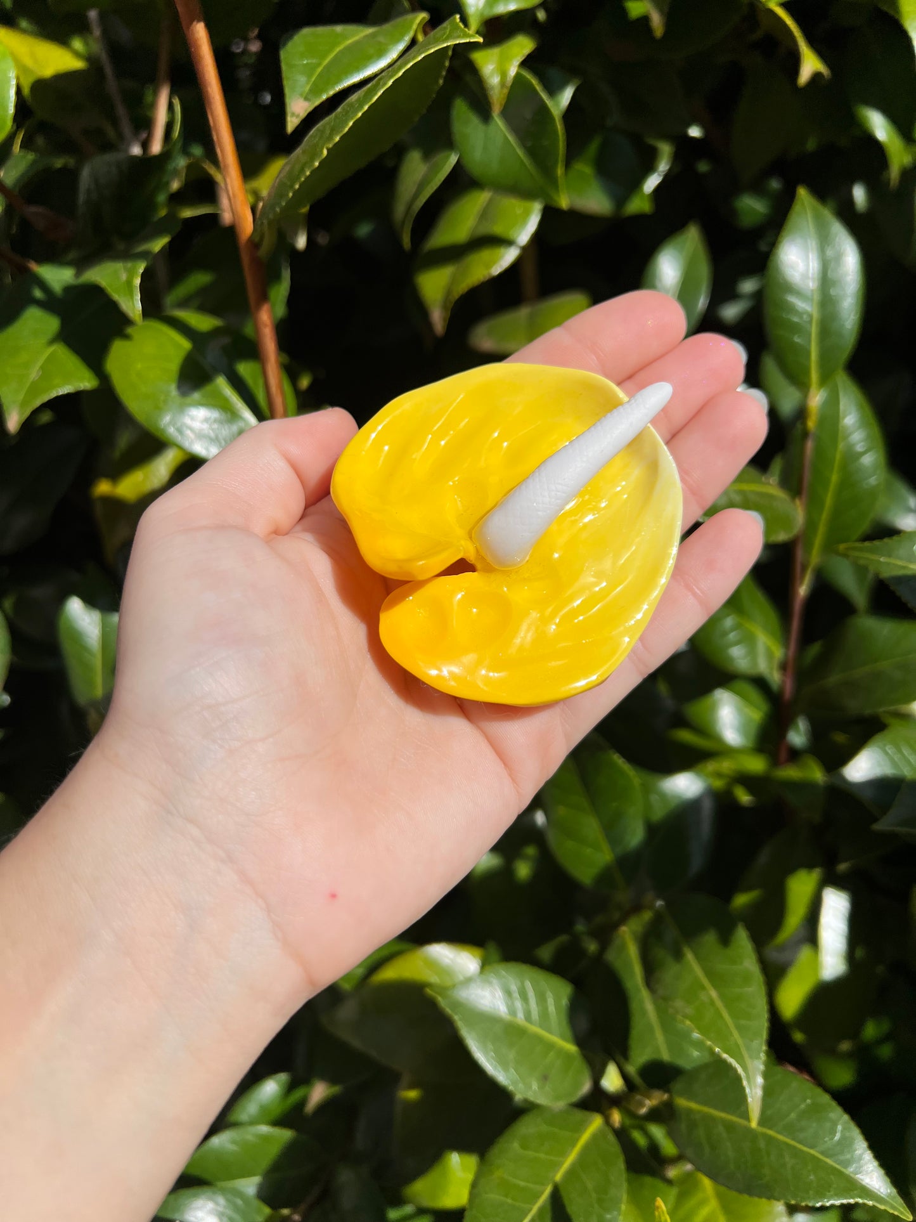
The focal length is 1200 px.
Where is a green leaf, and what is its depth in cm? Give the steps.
Pixel: (712, 981)
Edge pixels: (673, 901), (759, 1113)
Apparent span = √((759 - 673)² + (1113 - 901)²) = 229 px
Real span ≈ 5.8 cm
Depth = focal length · real span / apparent span = 1200 · 5.8 / 229 = 30.4 cm
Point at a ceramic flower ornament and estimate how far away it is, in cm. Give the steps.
Pixel: (515, 528)
Edge pixels: (504, 702), (522, 364)
Apparent span = √((522 - 504)² + (702 - 364)²) = 338 px
Real span ≈ 9.3 cm
Depth = focal length · real span / apparent span = 1200 · 9.3 / 338 = 33.0 cm
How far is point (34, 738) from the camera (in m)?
0.414
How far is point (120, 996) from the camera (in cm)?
28.6
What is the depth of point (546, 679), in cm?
31.5
